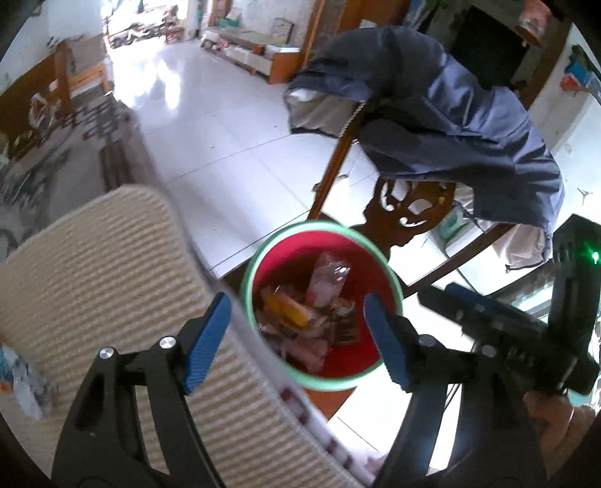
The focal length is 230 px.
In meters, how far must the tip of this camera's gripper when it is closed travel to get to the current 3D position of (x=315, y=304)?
0.274

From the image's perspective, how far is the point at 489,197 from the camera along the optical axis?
26.0 cm

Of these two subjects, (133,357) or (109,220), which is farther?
(109,220)

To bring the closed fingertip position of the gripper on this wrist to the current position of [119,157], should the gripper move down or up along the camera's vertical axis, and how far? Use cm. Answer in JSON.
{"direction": "up", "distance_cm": 15.2}

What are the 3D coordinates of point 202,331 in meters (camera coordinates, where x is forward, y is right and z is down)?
(0.081, -0.039, 0.038)

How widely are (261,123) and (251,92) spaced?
590 millimetres

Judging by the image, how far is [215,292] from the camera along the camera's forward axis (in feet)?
0.676

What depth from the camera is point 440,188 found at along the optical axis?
385 millimetres

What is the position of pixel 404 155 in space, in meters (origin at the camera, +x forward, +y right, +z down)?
(0.355, 0.184, -0.141)

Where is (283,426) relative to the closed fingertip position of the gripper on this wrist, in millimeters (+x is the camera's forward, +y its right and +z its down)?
(16, -13, 127)

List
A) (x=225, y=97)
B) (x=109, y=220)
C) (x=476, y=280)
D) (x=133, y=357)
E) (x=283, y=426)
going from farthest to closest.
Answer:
(x=225, y=97), (x=476, y=280), (x=109, y=220), (x=283, y=426), (x=133, y=357)

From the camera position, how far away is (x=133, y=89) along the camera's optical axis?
1627mm

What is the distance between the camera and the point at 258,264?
301 mm

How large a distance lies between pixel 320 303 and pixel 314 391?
0.800ft

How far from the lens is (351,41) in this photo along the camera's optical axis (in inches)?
11.93

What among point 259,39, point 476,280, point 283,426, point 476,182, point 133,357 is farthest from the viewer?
point 259,39

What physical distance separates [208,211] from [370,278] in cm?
94.1

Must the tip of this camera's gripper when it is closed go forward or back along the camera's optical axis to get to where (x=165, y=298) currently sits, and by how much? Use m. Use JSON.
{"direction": "forward", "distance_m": 0.052}

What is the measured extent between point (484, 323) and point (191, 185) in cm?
131.2

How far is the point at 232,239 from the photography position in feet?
3.462

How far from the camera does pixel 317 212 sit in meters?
0.599

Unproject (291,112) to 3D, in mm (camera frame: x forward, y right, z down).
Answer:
(522, -18, -312)

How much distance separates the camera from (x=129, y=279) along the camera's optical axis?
0.592ft

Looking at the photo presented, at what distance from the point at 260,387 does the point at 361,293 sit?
11.49 inches

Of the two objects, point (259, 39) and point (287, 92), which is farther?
point (259, 39)

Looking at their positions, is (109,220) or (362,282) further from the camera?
(362,282)

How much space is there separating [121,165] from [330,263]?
36.7 centimetres
